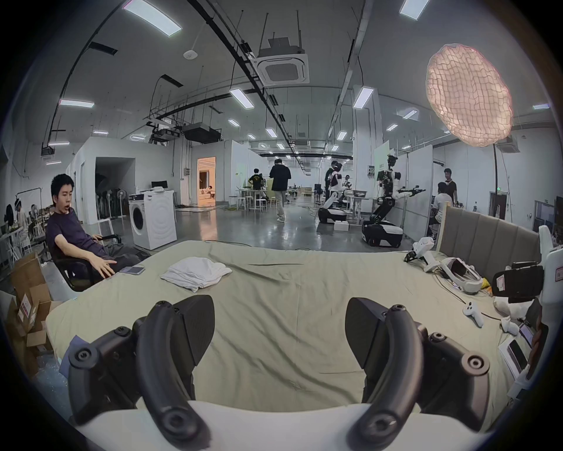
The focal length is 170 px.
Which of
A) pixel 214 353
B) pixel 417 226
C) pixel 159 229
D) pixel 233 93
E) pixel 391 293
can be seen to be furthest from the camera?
pixel 233 93

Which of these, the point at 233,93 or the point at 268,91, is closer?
the point at 233,93

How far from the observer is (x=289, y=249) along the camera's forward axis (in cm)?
239.6

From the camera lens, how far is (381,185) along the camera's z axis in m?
2.432

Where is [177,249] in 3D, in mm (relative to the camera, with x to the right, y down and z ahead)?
(-664, 150, 917)

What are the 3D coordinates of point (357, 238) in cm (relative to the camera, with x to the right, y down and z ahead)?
(136.3, 21.9, 280.9)

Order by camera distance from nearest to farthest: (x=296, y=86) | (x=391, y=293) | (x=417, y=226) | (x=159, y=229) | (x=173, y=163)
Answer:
(x=391, y=293) → (x=159, y=229) → (x=417, y=226) → (x=296, y=86) → (x=173, y=163)

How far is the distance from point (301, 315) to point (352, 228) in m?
3.322

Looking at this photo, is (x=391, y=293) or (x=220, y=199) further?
(x=220, y=199)

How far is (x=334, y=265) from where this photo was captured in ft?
2.586

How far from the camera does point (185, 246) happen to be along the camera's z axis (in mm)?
994

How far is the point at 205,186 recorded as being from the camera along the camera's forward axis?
6.742m

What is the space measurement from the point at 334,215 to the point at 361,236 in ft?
3.241

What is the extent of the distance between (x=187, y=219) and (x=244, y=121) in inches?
194.96

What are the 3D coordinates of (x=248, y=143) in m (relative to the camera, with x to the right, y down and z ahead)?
(-1.550, -3.815, 6.999)

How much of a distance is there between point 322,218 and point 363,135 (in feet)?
12.325

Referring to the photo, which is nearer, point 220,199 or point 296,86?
point 296,86

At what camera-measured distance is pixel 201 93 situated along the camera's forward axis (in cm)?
371.6

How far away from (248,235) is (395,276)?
103.62 inches

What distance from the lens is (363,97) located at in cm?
306.8

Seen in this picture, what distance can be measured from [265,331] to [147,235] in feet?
7.585

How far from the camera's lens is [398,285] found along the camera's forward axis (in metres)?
0.574

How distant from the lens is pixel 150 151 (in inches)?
185.58
